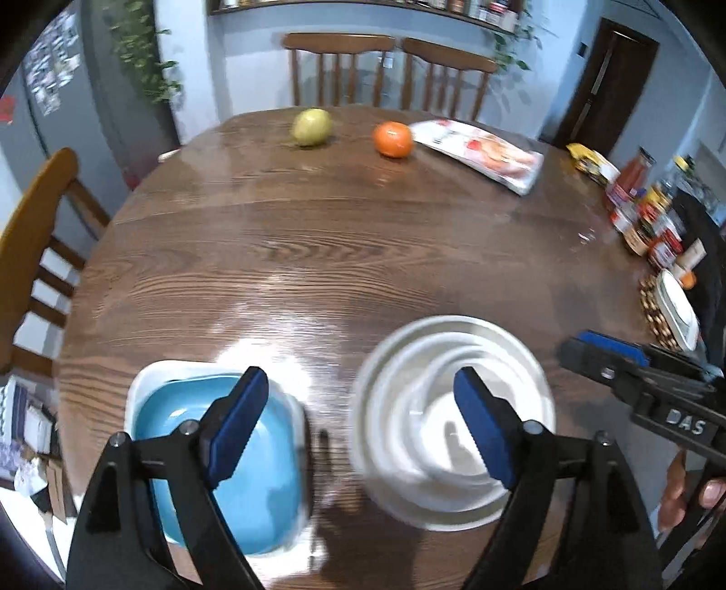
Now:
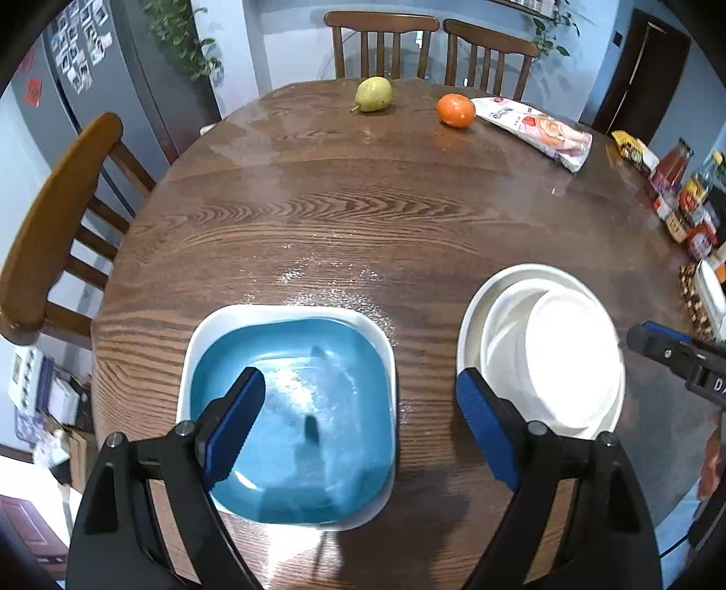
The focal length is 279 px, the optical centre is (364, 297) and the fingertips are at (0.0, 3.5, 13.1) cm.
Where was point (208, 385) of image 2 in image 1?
[149, 432]
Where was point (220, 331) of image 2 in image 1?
[156, 384]
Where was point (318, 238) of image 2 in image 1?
[249, 286]
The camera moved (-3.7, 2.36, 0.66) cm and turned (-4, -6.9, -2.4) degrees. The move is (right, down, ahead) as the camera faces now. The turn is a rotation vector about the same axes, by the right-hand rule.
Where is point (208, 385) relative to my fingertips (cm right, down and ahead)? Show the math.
Same point in image 1: (149, 432)
Lens distortion: too large to triangulate
Depth by eye ≈ 16.0 cm
Right of the camera ≈ -10.6 cm
Down from the camera ≈ 6.0 cm
From the fingertips = (right, down, depth) - fingertips = (-10.6, 6.0, 16.0) - (0.0, 3.5, 13.1) = (-10.6, 2.5, 2.9) cm
Between the fingers? no
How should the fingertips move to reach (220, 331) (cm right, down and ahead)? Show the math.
Same point in image 1: (156, 384)
Lens distortion: too large to triangulate
Depth by eye ≈ 18.0 cm
Right of the camera ≈ -10.4 cm
Down from the camera ≈ 2.5 cm
From the fingertips = (right, down, depth) - fingertips = (-10.4, 2.5, 18.0) - (0.0, 3.5, 13.1) = (-10.4, -1.0, 4.9) cm
Between the fingers? no
